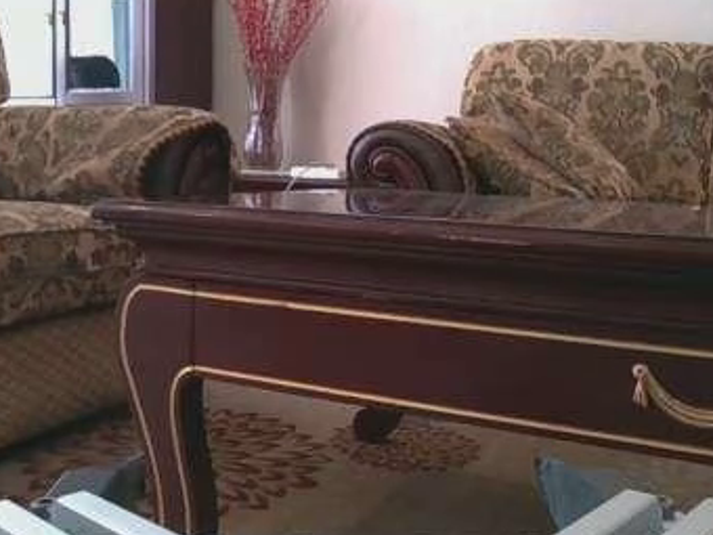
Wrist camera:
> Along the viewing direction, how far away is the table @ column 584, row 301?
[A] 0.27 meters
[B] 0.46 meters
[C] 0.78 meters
[C] 0.78 meters
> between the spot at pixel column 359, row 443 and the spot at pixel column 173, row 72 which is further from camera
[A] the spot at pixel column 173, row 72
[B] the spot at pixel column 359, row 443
[A] the spot at pixel column 173, row 72
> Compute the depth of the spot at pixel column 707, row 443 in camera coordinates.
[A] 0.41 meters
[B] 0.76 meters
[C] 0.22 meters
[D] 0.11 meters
[B] 0.76 meters
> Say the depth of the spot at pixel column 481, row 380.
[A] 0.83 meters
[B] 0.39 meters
[A] 0.83 meters
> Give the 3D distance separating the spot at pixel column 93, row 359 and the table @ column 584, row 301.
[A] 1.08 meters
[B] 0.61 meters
[A] 1.08 meters
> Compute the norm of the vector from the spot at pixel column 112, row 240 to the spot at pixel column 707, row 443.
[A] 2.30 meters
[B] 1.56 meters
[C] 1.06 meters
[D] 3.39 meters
[C] 1.06 meters
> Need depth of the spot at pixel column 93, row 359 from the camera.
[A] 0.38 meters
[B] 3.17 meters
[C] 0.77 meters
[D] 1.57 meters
[D] 1.57 meters
